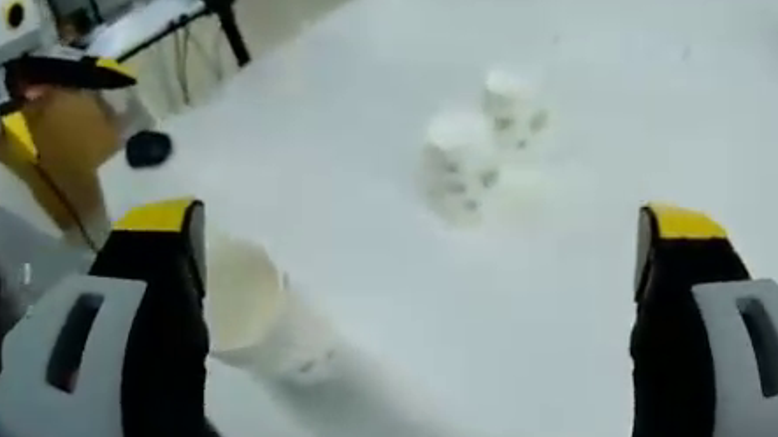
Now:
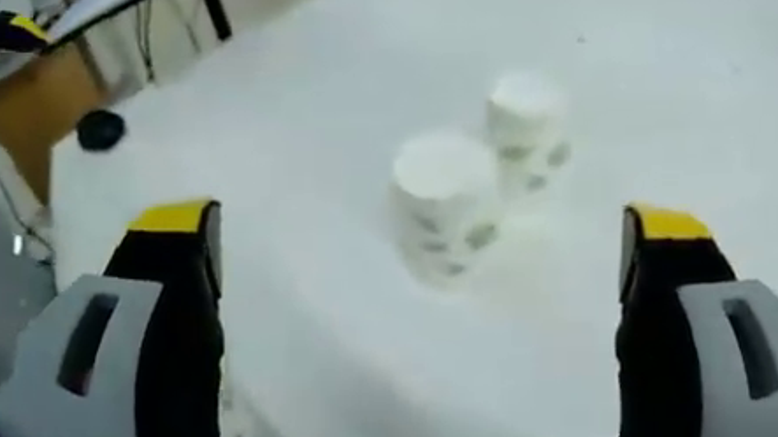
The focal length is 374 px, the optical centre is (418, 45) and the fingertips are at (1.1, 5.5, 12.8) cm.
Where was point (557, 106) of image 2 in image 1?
[540, 92]
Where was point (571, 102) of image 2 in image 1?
[551, 88]
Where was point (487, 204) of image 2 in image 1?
[488, 158]
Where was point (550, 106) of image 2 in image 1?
[534, 92]
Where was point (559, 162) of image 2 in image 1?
[539, 127]
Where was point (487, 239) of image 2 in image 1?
[490, 183]
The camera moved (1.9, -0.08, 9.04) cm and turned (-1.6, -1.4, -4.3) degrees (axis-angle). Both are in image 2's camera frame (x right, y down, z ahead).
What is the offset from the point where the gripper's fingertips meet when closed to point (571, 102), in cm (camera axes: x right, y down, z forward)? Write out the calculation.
Match in image 1: (551, 88)
Lens distortion: too large to triangulate
Depth by eye ≈ 31.9 cm
Right of the camera ≈ 14.0 cm
Down from the camera ≈ 5.2 cm
Offset = (right, down, depth) - fingertips = (14.0, 5.2, 31.9) - (1.1, 5.5, 12.8) = (12.9, -0.3, 19.1) cm
Between the fingers? no
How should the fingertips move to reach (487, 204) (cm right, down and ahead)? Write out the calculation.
Match in image 1: (488, 158)
Lens distortion: too large to triangulate
Depth by eye ≈ 16.6 cm
Right of the camera ≈ 3.3 cm
Down from the camera ≈ 7.7 cm
Offset = (right, down, depth) - fingertips = (3.3, 7.7, 16.6) - (1.1, 5.5, 12.8) = (2.2, 2.2, 3.8) cm
Between the fingers? no
